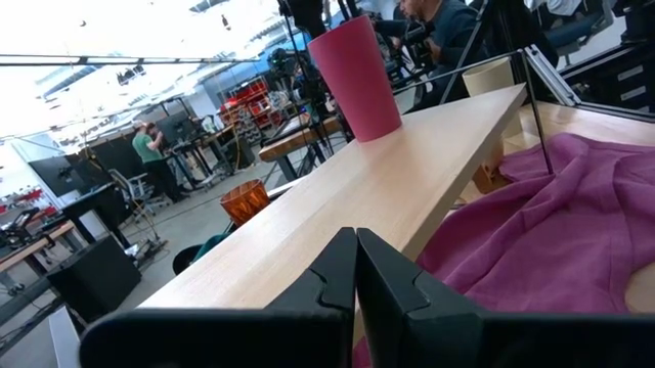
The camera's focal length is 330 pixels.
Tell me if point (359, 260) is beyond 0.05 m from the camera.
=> yes
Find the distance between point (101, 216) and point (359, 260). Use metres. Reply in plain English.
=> Taking depth into account, point (101, 216) and point (359, 260) are 4.27 m apart.
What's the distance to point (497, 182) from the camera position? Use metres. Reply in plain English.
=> Point (497, 182) has a depth from the camera of 0.46 m.
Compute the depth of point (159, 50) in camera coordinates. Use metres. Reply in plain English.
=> The estimated depth of point (159, 50) from the camera is 4.52 m.
